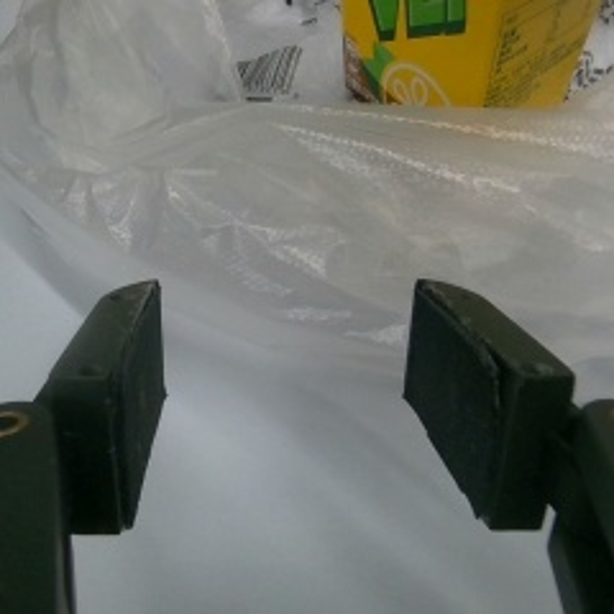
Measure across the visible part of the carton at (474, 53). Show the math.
Real span ≈ 7.1 cm
Edge pixels: (346, 53), (579, 53)
Apparent span = 579 - 346 = 233 px
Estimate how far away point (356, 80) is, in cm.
19.7
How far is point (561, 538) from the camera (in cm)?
7.0
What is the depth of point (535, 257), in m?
0.158
